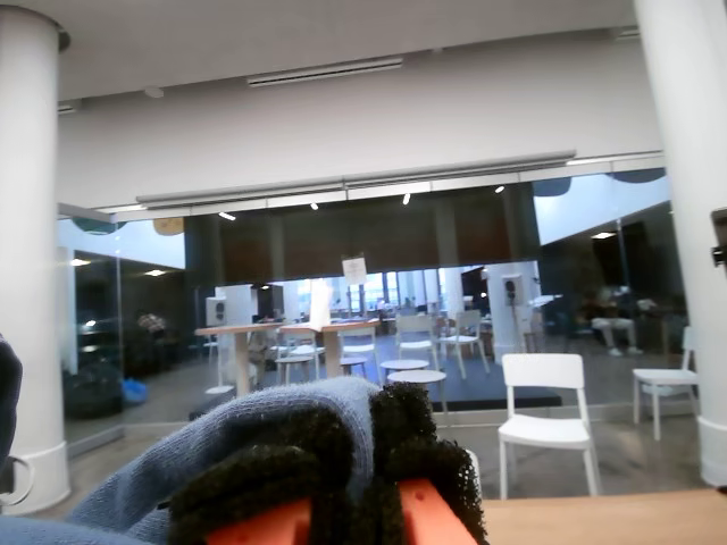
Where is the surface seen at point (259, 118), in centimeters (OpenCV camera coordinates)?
(-57.5, -123.0, 310.8)

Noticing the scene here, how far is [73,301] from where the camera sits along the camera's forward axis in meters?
3.129

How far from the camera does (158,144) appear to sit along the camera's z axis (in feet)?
10.571

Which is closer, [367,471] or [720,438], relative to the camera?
[367,471]

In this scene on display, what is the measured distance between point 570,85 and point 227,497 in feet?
11.539

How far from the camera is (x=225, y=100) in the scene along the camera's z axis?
3160 mm

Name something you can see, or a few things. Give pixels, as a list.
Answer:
- T-shirt [285, 421]

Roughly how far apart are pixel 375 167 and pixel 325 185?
1.335 ft

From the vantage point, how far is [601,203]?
2936mm

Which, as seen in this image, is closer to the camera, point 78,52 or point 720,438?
point 720,438

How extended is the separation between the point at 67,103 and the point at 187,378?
2.595m

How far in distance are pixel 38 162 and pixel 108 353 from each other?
166.2cm

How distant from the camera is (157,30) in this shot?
2.536 m

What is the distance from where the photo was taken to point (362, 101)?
299.7 centimetres

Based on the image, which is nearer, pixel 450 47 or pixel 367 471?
pixel 367 471

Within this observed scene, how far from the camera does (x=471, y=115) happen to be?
2872 millimetres

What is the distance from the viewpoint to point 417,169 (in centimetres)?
288.9

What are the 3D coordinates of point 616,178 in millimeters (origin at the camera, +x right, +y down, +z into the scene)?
(2179, -710, 2953)
